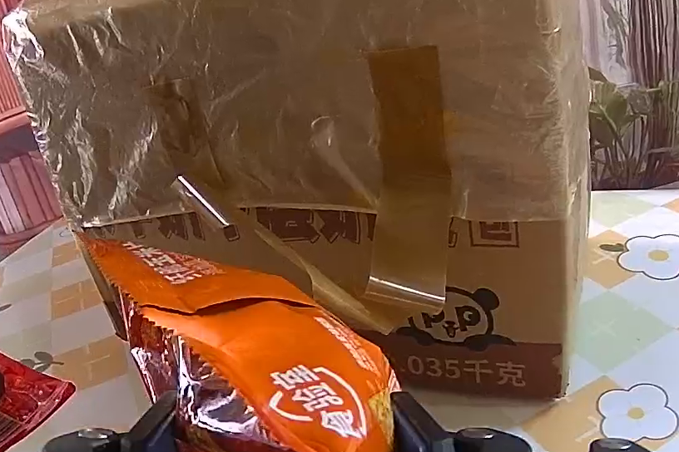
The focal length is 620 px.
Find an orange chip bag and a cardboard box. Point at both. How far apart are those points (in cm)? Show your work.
Orange chip bag: pixel (286, 428), depth ≈ 10.3 cm
Cardboard box: pixel (369, 80), depth ≈ 22.7 cm
Difference across the image ≈ 10.1 cm
Depth difference = 22.7 - 10.3 = 12.4 cm
Total distance = √(difference across the image² + depth difference²) = √(10.1² + 12.4²) = 16.0 cm
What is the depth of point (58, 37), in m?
0.286
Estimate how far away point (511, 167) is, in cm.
22.1
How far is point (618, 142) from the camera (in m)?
0.839
